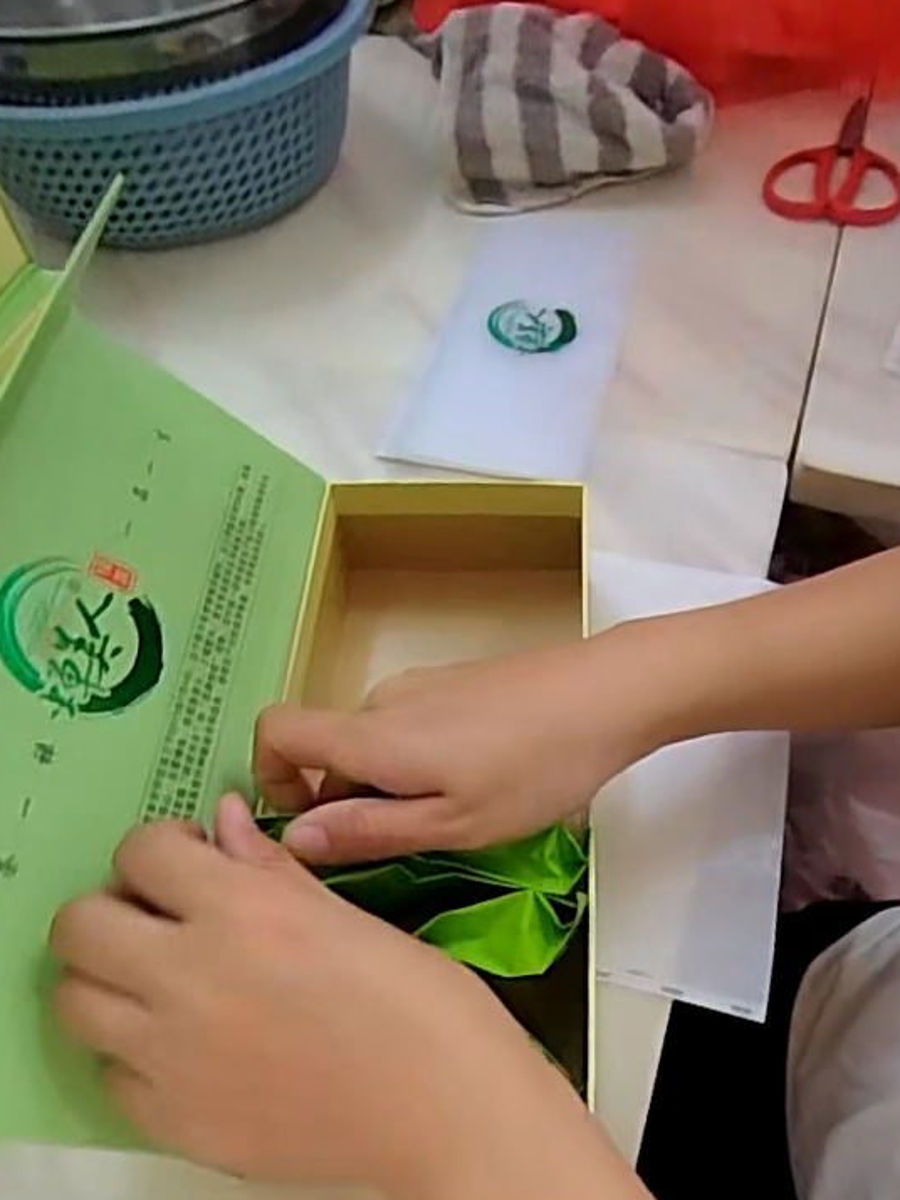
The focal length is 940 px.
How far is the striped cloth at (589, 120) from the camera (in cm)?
67.7
